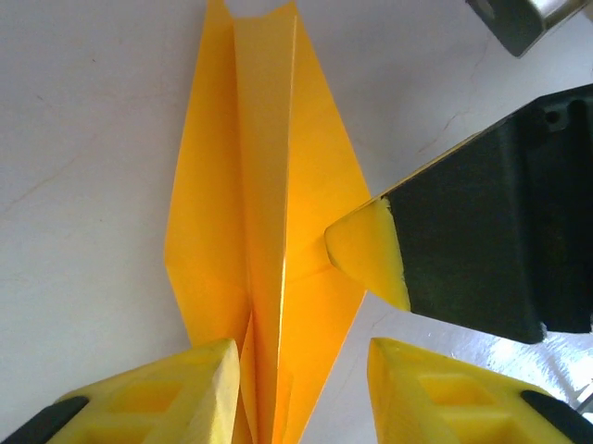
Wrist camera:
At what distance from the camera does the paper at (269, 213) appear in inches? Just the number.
5.2

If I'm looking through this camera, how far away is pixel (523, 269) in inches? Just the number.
3.5

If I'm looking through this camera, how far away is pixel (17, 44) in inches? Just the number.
4.3

